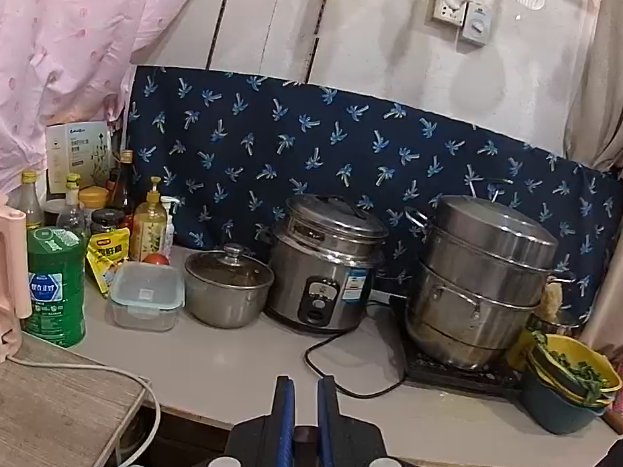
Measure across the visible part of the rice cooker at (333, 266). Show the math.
True span ≈ 22.4 cm
Endpoints: (273, 247), (373, 280)
Apparent span = √((373 − 273)² + (280 − 247)²) = 105 px
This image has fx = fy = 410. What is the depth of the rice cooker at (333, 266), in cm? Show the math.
Depth = focal length × true span / apparent span = 410 × 22.4 / 105 = 87.5 cm
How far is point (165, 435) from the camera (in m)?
0.660
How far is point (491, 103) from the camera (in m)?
1.032
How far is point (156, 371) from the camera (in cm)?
65.2
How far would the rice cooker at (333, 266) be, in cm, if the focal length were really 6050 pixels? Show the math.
Depth = focal length × true span / apparent span = 6050 × 22.4 / 105 = 1290.7 cm
